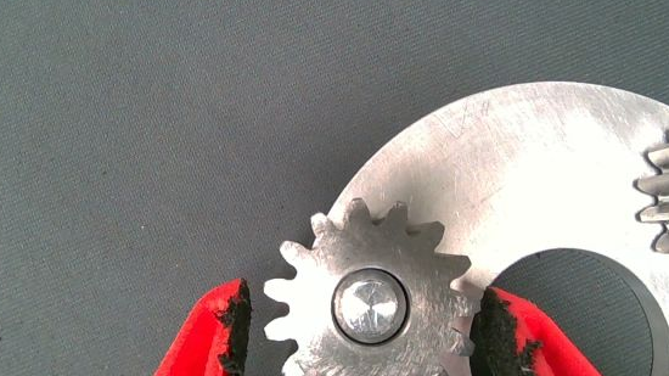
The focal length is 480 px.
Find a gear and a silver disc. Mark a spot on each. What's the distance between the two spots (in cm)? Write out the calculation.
Gear: pixel (355, 344), depth: about 8.5 cm
Silver disc: pixel (526, 169), depth: about 11.4 cm
Difference across the image: about 5.4 cm
Depth difference = 11.4 - 8.5 = 2.9 cm
Total distance = sqrt(difference across the image^2 + depth difference^2) = sqrt(5.4^2 + 2.9^2) = 6.1 cm
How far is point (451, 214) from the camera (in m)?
0.115
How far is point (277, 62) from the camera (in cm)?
12.8
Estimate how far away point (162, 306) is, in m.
0.121
